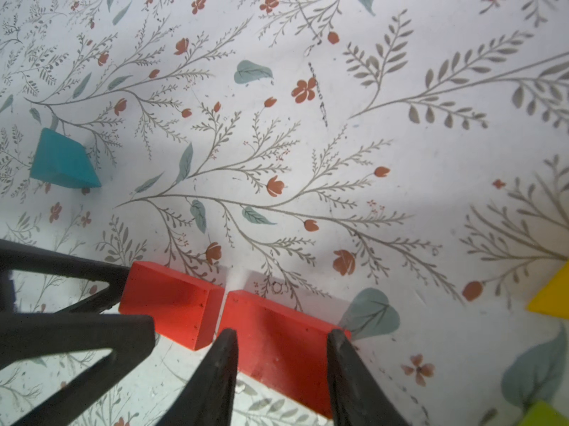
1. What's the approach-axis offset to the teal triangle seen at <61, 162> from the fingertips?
About 114 mm along the axis.
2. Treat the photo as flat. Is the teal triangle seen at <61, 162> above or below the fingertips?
In the photo, the teal triangle seen at <61, 162> is above the fingertips.
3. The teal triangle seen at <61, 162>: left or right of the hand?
Left, I think.
